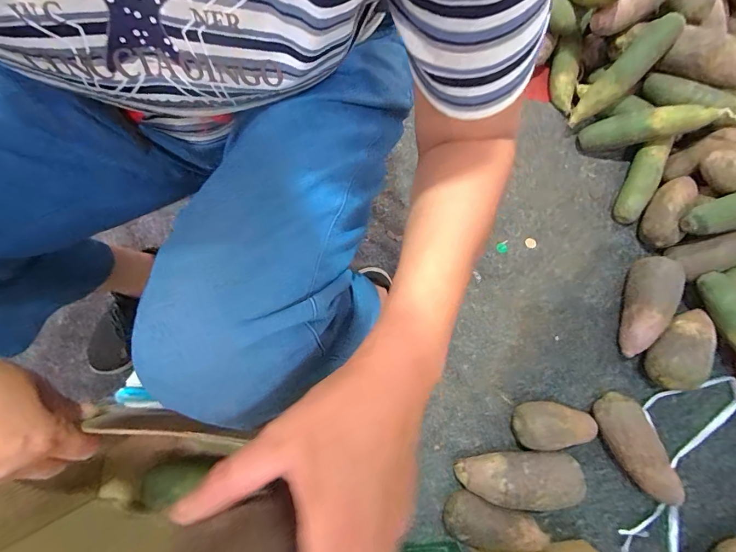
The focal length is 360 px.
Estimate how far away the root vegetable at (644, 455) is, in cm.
57.2
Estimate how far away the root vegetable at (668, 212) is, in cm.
63.4
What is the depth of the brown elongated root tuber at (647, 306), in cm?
61.6
